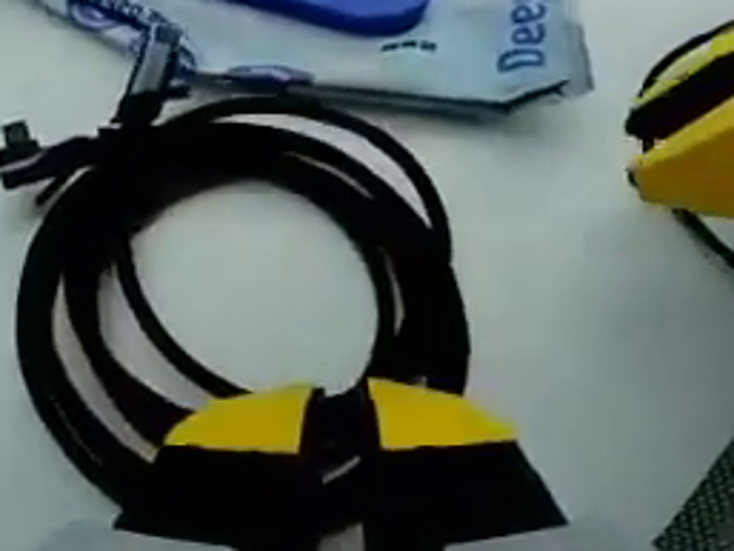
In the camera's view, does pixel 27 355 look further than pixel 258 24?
No

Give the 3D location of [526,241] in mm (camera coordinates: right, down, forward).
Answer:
(47, -9, 173)

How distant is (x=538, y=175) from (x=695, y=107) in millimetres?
58

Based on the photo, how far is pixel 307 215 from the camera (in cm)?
16.3

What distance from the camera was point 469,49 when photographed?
0.183m

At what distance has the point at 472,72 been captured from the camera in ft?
0.588

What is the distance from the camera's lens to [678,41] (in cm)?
22.2

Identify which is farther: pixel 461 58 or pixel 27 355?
pixel 461 58

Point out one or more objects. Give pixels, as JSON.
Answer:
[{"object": "coiled black cable", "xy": [232, 286]}]

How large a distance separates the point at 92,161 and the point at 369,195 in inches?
2.95

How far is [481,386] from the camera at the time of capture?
15.6cm

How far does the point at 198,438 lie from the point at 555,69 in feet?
0.477

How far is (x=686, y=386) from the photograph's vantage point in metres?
0.166

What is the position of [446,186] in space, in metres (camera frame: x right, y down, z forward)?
(0.024, -0.026, 0.175)

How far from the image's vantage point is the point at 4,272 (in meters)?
0.140

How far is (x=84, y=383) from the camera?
0.136m

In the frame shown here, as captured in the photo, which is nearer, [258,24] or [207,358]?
[207,358]
